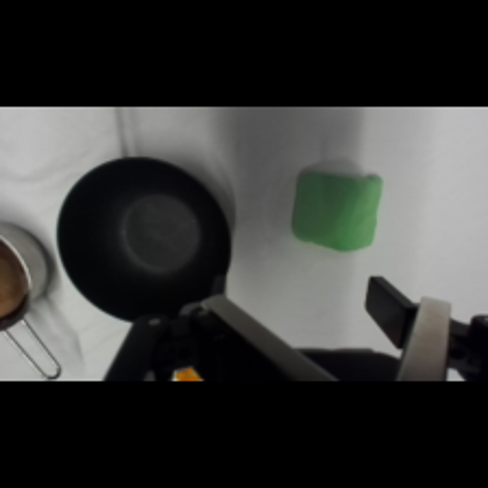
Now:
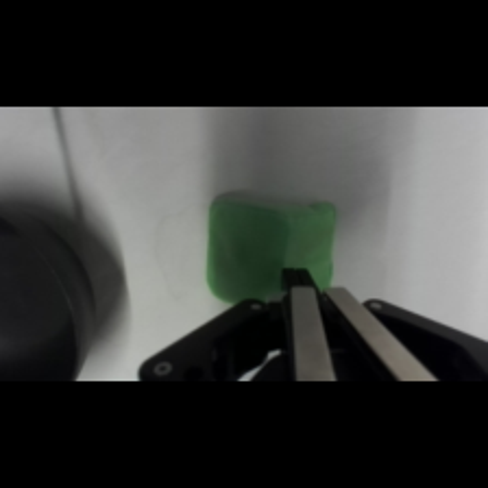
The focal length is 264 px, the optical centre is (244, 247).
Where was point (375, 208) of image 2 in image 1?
[410, 180]
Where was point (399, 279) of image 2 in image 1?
[422, 230]
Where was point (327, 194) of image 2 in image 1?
[378, 170]
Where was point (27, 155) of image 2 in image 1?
[180, 139]
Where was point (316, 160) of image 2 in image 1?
[373, 146]
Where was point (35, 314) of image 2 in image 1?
[175, 248]
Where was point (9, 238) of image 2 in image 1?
[164, 195]
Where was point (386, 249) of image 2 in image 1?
[415, 209]
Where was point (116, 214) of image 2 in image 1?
[235, 180]
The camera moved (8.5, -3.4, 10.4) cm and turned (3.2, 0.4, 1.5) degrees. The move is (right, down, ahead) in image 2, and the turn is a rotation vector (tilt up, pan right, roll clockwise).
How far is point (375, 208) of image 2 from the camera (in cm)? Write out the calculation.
Same point in image 1: (410, 180)
Lens distortion: small
With the camera's turn undone = (410, 180) rotated by (-3.2, -0.4, -1.5) degrees = (404, 192)
Parallax in x = 404 - 375 = 29 px
Pixels from centre = 404 - 244 = 160 px
Depth = (focal length · move right - pixels from centre · move ahead) / parallax = (264 · 8.5 - 160 · 10.4) / 29 = (2244 - 1664) / 29 = 580 / 29 = 20.0 cm
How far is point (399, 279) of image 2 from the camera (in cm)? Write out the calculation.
Same point in image 1: (422, 230)
Lens distortion: small
With the camera's turn undone = (422, 230) rotated by (-3.2, -0.4, -1.5) degrees = (419, 240)
Parallax in y = 240 - 279 = -39 px
Pixels from centre = 240 - 247 = -7 px
Depth = (focal length · move down - pixels from centre · move ahead) / parallax = (264 · (-3.4) - (-7) · 10.4) / (-39) = (-897.6 - (-72.8)) / (-39) = -824.8 / (-39) = 21.1 cm
